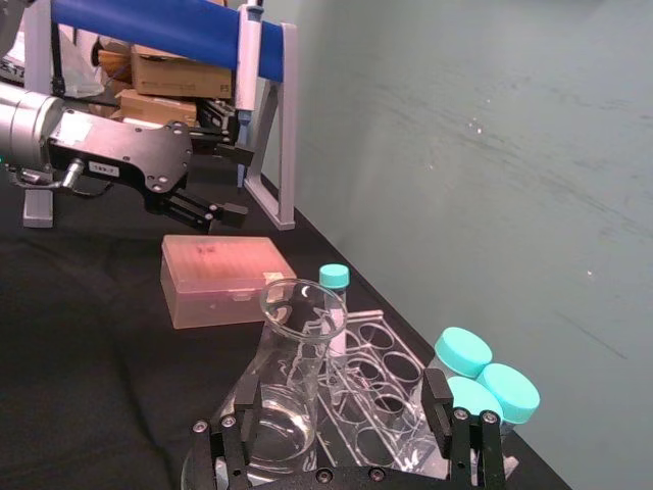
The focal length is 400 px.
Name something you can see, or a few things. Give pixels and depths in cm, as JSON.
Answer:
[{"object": "flask", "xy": [291, 379], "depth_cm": 20.0}]

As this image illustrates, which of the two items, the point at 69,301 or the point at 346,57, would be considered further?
the point at 346,57

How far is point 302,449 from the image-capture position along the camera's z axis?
0.223 metres

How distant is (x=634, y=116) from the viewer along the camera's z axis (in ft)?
1.942

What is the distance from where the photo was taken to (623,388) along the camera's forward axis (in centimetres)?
61.5

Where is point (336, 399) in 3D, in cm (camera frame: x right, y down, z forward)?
(0.9, 12.5, 32.6)

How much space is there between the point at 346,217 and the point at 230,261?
821 millimetres

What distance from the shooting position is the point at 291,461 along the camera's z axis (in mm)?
218

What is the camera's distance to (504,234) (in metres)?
0.773

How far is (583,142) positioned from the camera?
2.134 ft

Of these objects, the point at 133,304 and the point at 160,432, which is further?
the point at 133,304

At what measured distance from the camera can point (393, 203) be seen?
1027mm

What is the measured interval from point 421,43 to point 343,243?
57.0 centimetres

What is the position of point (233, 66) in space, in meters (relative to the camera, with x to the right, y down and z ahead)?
(-0.117, -0.228, 0.509)

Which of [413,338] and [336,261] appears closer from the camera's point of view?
[413,338]

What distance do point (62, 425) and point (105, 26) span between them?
1.261 ft

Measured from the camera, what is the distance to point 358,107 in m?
1.129

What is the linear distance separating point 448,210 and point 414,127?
0.742 feet
